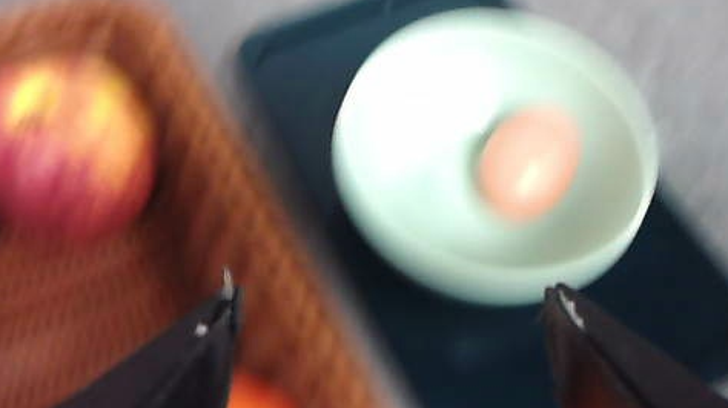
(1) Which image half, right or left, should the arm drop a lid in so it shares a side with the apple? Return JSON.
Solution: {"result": "left"}
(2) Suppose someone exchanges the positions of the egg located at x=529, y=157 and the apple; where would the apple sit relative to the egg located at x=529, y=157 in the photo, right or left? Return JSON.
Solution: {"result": "right"}
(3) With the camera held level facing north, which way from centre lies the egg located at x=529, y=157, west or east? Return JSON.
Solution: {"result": "east"}
